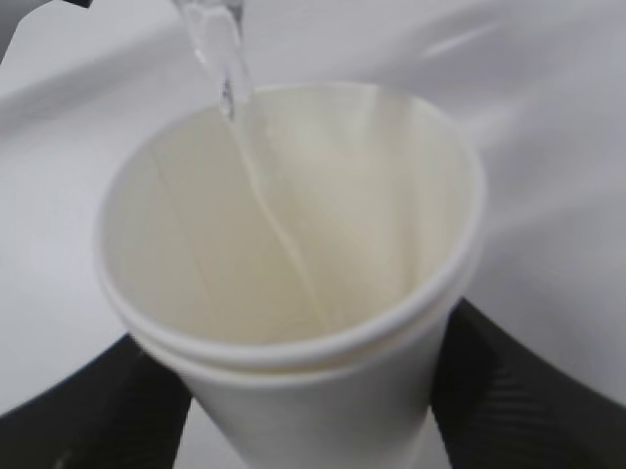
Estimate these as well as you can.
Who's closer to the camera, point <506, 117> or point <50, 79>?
Point <506, 117>.
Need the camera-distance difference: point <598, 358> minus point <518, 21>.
Roughly -13.0 cm.
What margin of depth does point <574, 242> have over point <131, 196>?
8.4 cm, approximately.
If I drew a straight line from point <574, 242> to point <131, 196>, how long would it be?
Looks like 15.9 cm.
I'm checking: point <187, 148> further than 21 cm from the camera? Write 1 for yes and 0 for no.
0
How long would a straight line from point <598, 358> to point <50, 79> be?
47.5 cm or so.
